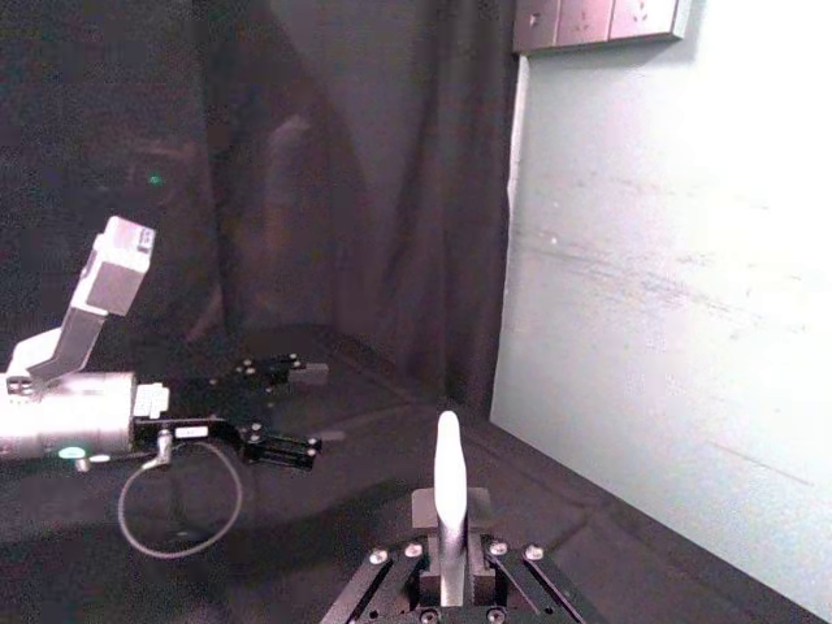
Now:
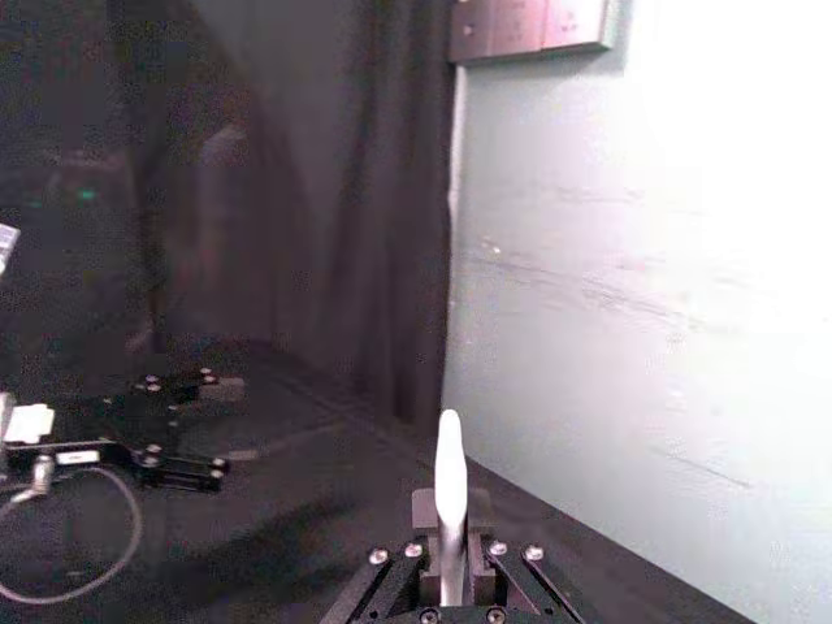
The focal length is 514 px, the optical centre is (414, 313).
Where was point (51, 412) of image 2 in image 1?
[166, 391]
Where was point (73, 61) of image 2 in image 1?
[159, 60]
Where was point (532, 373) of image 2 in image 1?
[585, 362]
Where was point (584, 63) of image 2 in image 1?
[652, 52]
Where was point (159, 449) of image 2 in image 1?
[259, 427]
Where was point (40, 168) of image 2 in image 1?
[129, 160]
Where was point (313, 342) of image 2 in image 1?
[371, 326]
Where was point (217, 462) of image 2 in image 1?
[311, 441]
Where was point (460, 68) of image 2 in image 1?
[523, 58]
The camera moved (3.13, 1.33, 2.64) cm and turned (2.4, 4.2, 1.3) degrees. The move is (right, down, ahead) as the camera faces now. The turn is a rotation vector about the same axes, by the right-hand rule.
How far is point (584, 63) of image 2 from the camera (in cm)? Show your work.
Same point in image 1: (652, 52)
Lens distortion: small
With the camera's turn undone = (652, 52) rotated by (-2.4, -4.2, -1.3) degrees = (598, 81)
Parallax in y = 81 - 63 = 18 px
Pixels from centre = 81 - 313 = -232 px
Depth = (focal length * move down - pixels from centre * move ahead) / parallax = (514 * 1.33 - (-232) * 2.64) / 18 = (683.62 - (-612.48)) / 18 = 1296.1 / 18 = 72.0 cm
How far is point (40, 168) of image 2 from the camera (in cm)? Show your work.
Same point in image 1: (129, 160)
Lens distortion: small
With the camera's turn undone = (129, 160) rotated by (-2.4, -4.2, -1.3) degrees = (78, 184)
Parallax in x = 78 - 40 = 38 px
Pixels from centre = 78 - 414 = -336 px
Depth = (focal length * move right - pixels from centre * move ahead) / parallax = (514 * 3.13 - (-336) * 2.64) / 38 = (1608.82 - (-887.04)) / 38 = 2495.86 / 38 = 65.7 cm
